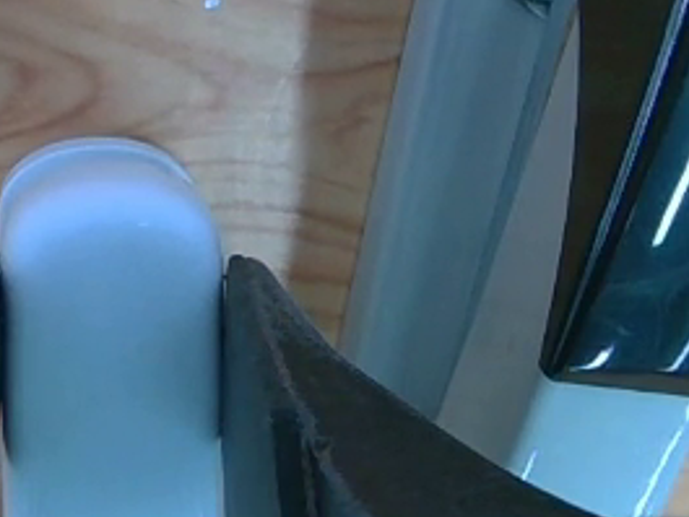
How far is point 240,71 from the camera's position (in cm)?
16.3

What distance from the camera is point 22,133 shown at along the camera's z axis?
0.16m

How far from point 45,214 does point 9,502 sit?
3.6 centimetres

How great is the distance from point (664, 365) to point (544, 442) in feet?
0.05

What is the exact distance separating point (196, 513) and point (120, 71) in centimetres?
6.2

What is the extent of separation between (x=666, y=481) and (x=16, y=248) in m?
0.08

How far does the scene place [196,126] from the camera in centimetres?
16.4

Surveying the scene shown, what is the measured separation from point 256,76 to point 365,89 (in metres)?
0.02

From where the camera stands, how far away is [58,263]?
130 millimetres

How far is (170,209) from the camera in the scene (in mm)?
133

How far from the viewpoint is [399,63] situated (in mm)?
170

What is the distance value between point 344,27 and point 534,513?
4.04 inches

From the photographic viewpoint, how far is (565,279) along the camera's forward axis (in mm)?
131

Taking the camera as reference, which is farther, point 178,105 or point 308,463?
point 178,105

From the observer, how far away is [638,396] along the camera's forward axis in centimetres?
14.0

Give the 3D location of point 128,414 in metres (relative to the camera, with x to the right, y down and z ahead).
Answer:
(-0.026, 0.018, 0.133)

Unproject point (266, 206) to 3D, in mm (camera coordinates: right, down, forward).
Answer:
(-12, -8, 172)

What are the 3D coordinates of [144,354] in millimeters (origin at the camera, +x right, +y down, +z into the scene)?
(-24, 11, 132)

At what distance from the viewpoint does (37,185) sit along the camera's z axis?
0.14 metres
